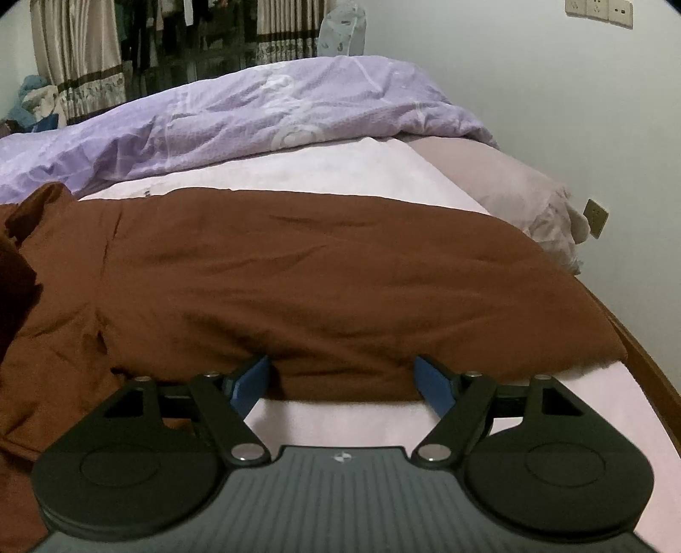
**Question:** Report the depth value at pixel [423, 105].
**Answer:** Pixel [423, 105] sits about 48.6 cm away.

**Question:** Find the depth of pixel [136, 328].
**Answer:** Roughly 13.4 cm.

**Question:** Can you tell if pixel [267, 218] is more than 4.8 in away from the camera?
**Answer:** Yep.

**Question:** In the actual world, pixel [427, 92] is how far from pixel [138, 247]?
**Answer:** Somewhere around 68.0 cm.

